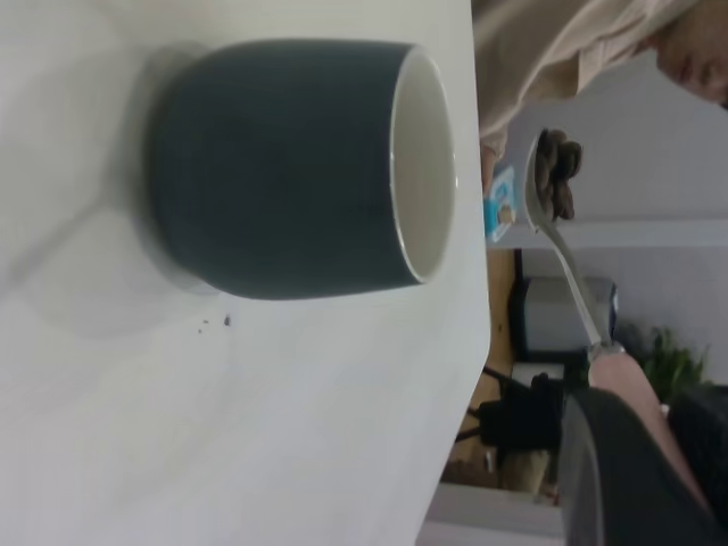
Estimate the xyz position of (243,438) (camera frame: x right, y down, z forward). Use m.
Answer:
(-0.054, 0.067, 0.296)

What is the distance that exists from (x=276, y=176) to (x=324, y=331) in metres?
0.171

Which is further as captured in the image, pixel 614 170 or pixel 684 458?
pixel 614 170

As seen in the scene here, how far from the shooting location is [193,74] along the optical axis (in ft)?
0.768

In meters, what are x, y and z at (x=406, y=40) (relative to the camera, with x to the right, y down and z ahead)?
(0.024, -0.170, 0.493)

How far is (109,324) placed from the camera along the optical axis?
0.721 ft

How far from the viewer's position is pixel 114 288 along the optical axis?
221mm

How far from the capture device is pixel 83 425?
0.694 ft

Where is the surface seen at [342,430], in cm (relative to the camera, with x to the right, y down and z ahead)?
(-1.6, 8.5, 39.6)

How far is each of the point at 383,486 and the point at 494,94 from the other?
621mm

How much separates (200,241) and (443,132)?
99mm

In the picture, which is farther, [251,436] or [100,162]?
[251,436]

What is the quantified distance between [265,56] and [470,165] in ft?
1.585

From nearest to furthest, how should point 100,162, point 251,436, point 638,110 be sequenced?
point 100,162
point 251,436
point 638,110

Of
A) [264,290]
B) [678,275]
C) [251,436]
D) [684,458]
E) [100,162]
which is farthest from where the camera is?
[678,275]

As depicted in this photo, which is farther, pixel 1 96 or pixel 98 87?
pixel 98 87

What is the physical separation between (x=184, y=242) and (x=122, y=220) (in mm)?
20

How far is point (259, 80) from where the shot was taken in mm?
216

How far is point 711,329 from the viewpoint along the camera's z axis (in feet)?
11.886

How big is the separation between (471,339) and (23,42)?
22.35 inches

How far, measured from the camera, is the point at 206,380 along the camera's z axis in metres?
0.269

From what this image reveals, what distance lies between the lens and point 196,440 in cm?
26.4

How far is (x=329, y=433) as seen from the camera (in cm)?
37.9
